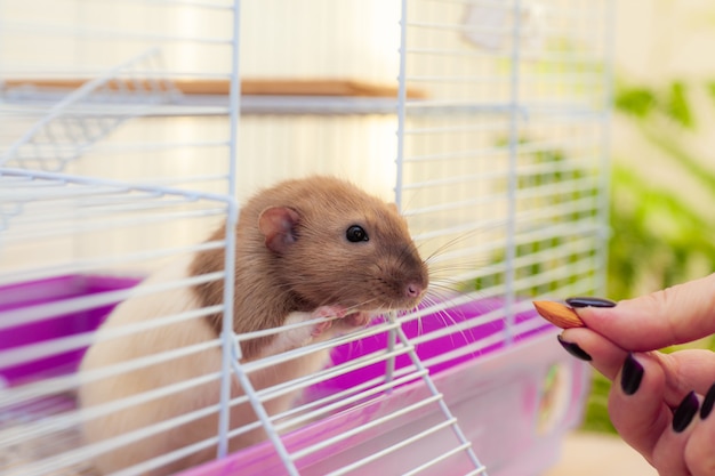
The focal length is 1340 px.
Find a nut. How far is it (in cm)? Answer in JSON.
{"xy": [559, 314], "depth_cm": 39.3}
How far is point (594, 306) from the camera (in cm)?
39.1
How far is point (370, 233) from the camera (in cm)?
43.2
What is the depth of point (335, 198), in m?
0.445
